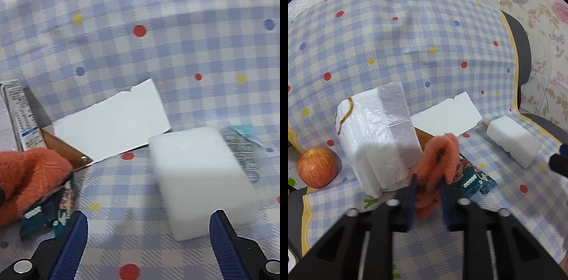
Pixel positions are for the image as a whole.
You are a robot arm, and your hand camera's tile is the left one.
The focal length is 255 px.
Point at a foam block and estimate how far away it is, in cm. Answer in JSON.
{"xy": [199, 177], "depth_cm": 20.0}
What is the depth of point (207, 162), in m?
0.211
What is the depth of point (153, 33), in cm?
27.3
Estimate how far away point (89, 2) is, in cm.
25.3
